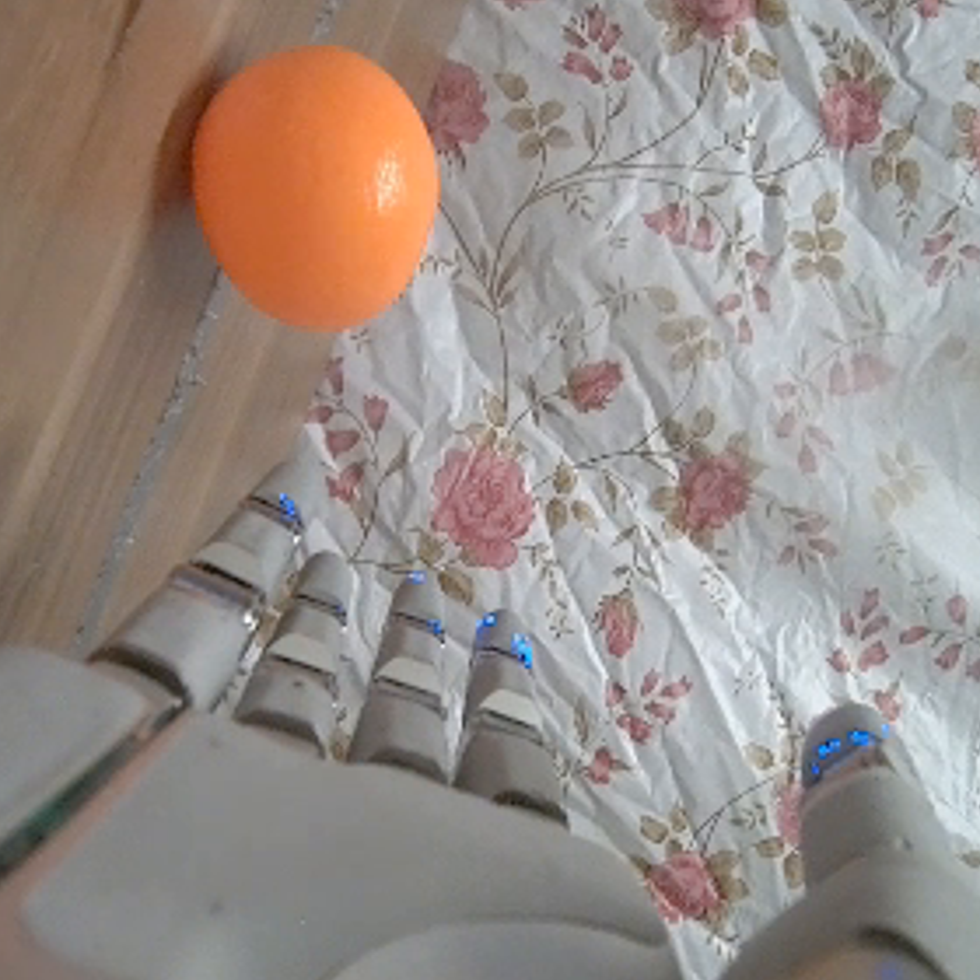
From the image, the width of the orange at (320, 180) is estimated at seven centimetres.
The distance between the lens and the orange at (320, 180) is twenty-two centimetres.
